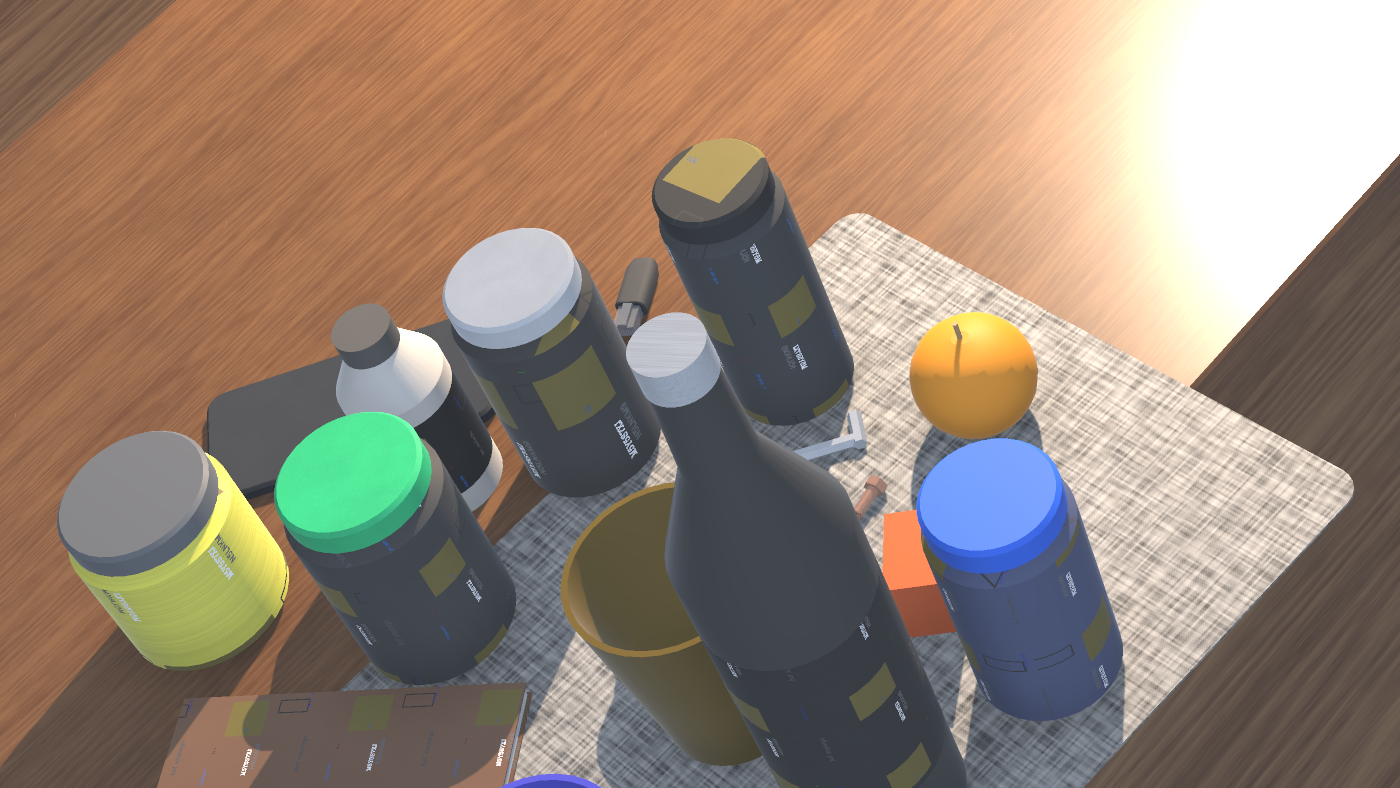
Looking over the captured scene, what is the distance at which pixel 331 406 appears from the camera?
4.732 ft

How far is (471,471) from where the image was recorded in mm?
1361

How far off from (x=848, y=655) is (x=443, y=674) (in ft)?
0.956

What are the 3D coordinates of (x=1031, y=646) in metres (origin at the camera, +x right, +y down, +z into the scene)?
(0.137, 0.104, 1.144)

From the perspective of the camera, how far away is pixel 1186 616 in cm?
120.5

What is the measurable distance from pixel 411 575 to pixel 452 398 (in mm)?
120

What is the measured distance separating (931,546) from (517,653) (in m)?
0.265

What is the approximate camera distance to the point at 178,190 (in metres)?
1.609

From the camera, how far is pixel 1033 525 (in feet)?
3.619

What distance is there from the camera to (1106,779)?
202.4 centimetres

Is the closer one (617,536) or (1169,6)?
(617,536)

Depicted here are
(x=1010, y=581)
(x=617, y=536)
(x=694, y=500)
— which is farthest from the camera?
(x=617, y=536)

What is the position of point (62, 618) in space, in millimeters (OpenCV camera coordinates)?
(-326, 115, 1415)

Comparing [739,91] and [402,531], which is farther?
[739,91]

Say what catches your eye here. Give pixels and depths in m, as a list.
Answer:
- bottle (786,588): 1.033 m

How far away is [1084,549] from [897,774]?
0.393 ft

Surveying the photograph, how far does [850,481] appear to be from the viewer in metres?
1.311

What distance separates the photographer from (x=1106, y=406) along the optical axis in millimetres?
1293
